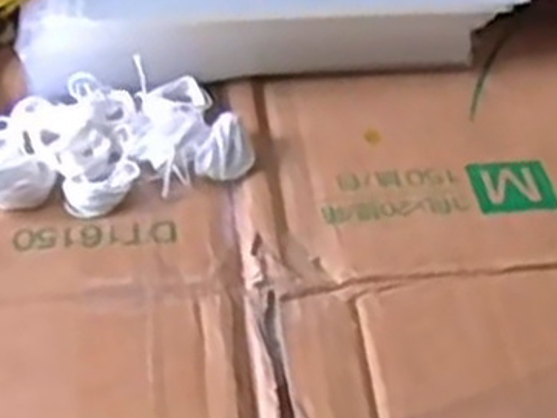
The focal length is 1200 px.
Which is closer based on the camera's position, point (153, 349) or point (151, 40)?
point (153, 349)

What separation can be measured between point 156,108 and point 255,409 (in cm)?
16.7

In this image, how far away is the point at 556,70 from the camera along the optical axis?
0.569 meters

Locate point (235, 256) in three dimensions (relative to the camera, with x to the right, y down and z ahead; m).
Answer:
(-0.017, 0.019, 0.473)

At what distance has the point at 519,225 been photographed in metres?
0.481

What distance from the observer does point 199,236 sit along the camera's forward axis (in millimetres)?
482

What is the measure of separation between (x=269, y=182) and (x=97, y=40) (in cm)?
9.9

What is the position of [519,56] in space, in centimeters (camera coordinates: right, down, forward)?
(11.5, -7.3, 57.5)

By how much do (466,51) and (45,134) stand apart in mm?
198

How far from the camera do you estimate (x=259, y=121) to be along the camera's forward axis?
0.543 metres

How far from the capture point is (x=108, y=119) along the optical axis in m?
0.521

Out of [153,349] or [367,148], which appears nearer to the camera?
[153,349]

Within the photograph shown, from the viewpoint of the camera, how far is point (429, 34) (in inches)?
22.08

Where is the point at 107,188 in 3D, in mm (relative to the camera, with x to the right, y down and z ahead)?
(-70, -8, 494)

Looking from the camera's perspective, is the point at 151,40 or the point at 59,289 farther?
the point at 151,40

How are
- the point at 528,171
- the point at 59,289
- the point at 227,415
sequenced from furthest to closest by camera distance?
the point at 528,171 > the point at 59,289 > the point at 227,415

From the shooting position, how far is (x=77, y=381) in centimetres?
42.3

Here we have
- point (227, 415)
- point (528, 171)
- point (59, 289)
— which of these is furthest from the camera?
point (528, 171)

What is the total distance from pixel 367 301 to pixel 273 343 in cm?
4.0

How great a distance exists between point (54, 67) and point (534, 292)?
0.230 meters

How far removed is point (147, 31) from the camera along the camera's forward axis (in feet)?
1.742

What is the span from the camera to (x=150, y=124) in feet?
1.709

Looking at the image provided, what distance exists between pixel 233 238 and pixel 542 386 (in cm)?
13.6
